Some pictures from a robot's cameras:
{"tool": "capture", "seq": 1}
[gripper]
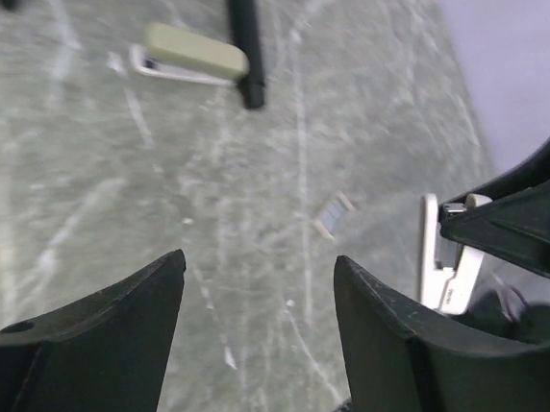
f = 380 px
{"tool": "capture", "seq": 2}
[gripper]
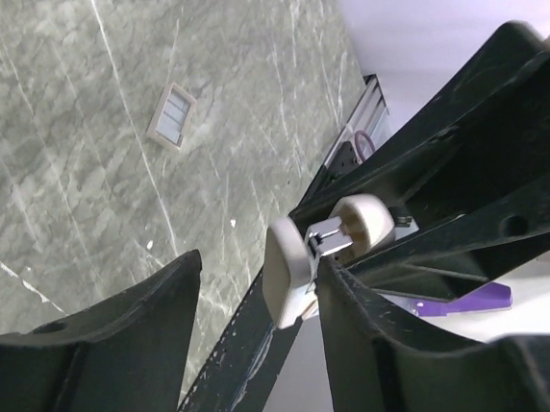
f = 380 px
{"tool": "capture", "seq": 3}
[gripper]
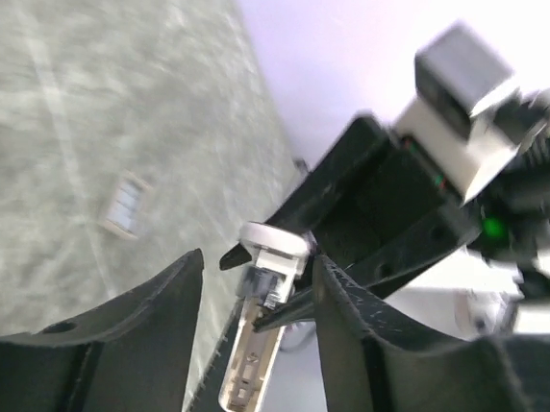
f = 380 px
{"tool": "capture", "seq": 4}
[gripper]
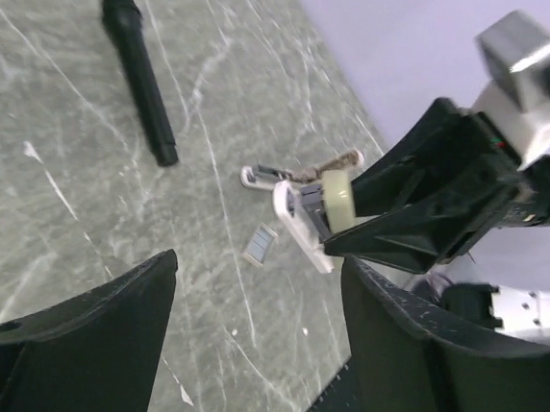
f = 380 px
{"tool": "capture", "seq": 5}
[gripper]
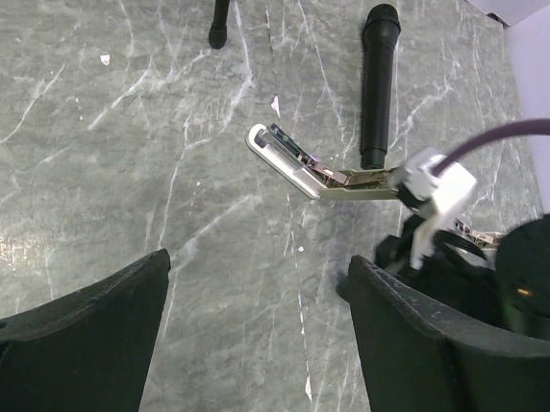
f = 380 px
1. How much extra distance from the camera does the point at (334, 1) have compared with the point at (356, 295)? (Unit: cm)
38.2 centimetres
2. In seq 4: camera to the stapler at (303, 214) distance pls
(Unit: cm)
26.2 centimetres
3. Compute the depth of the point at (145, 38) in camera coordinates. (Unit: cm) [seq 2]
33.2 centimetres
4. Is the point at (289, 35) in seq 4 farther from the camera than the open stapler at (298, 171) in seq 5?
yes
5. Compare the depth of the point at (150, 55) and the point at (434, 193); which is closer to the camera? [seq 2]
the point at (434, 193)
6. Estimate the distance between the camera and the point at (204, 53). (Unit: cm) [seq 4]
57.8 centimetres
